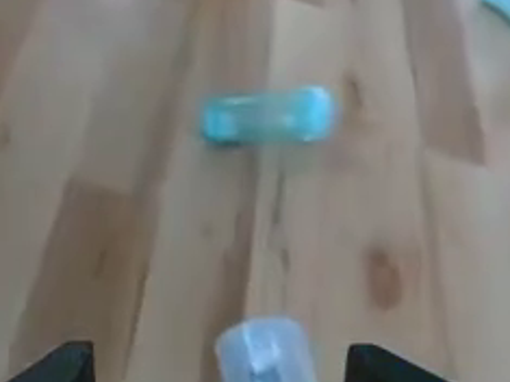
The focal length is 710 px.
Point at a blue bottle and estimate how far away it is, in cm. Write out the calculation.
Pixel: (259, 118)
Endpoints: (200, 118), (332, 114)
Span in the image = sqrt((332 - 200)^2 + (118 - 114)^2) = 132 px
Physical span ≈ 6.8 cm
Depth = focal length * physical span / span in the image = 710 * 6.8 / 132 = 36.6 cm
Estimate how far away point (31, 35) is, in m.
0.364
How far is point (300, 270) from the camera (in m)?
0.320
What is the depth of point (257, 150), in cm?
35.6
